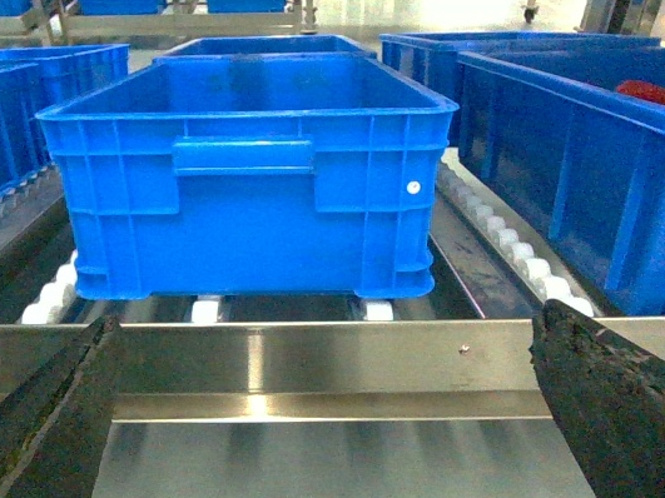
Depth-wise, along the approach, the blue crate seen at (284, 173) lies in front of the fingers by 0.258 m.
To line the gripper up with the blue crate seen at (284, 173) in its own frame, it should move 0.004 m to the left and 0.083 m down.
